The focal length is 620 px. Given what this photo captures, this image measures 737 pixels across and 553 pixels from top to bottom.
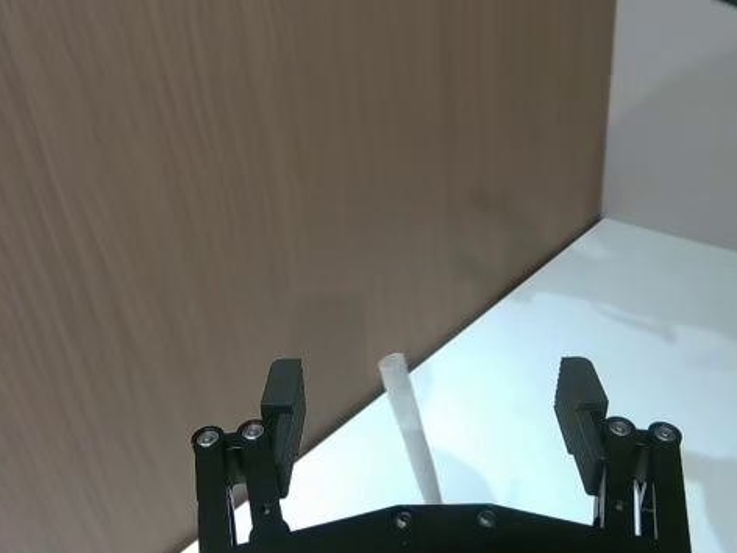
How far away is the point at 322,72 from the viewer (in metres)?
0.374

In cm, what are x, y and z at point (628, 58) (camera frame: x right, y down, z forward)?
(26.8, -22.4, 60.6)

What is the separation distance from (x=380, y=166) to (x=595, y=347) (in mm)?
256

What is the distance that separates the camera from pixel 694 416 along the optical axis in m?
0.451

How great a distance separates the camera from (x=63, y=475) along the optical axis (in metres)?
0.338

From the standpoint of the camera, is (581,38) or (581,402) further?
(581,38)

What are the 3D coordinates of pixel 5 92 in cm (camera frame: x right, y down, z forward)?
(-15.2, -7.7, 26.2)

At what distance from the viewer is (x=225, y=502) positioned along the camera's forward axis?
152mm

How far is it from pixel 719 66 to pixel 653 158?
0.118 metres

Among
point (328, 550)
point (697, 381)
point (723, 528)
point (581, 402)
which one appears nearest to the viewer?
point (328, 550)

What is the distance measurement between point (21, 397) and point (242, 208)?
0.485 feet

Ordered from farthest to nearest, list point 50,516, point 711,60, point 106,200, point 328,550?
point 711,60 > point 50,516 > point 106,200 > point 328,550

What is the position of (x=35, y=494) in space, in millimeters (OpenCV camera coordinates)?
(-171, 112, 330)

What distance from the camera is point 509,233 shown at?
591 mm

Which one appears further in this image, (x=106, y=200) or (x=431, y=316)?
(x=431, y=316)

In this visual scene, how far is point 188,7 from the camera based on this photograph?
0.303 metres

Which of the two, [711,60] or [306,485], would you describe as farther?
[711,60]

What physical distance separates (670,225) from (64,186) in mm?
612

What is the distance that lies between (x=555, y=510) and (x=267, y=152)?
11.48 inches

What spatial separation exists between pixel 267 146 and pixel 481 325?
299mm

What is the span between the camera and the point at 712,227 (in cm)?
63.8

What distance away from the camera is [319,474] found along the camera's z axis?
451 mm

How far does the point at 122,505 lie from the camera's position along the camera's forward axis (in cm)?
37.2
